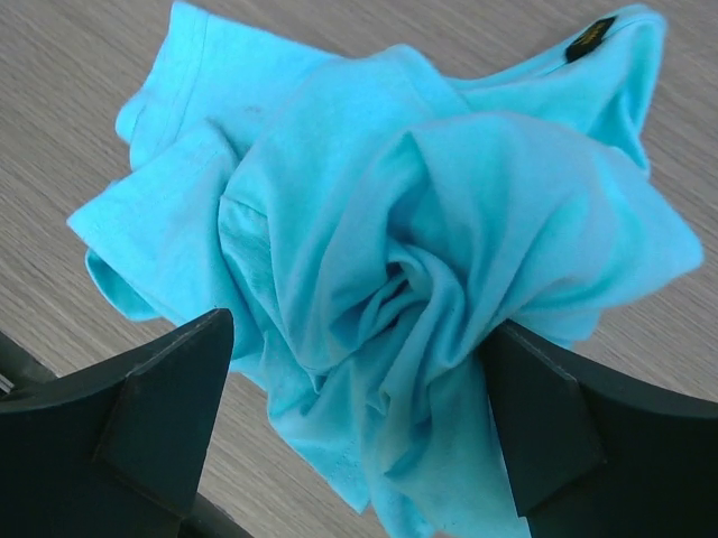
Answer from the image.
Along the camera's viewing axis, the spot at pixel [614, 43] is 19 cm out.
The depth of the spot at pixel [487, 451] is 13 cm.
Weighing the spot at pixel [71, 405] against the spot at pixel [415, 248] for camera distance, the nearer is the spot at pixel [71, 405].
